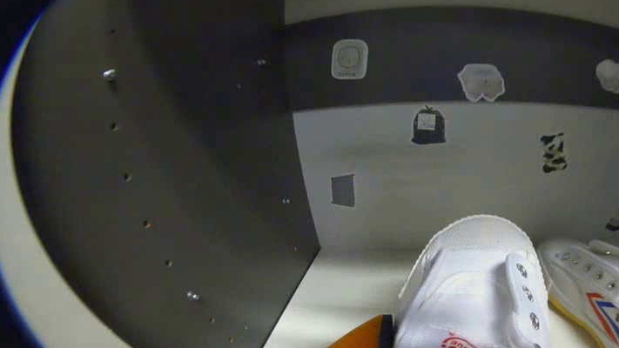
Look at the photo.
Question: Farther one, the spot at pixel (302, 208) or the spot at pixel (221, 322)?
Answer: spot at pixel (302, 208)

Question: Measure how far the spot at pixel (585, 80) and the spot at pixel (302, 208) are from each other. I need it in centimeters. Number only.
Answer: 36.4

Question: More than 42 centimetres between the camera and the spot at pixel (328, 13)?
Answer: no

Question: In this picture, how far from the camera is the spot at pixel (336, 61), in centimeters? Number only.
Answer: 27.8

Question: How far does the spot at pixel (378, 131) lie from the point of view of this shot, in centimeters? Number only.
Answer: 28.5

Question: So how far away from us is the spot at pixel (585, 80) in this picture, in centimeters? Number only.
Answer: 16.2

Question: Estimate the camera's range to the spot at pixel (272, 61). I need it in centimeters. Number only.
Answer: 26.4

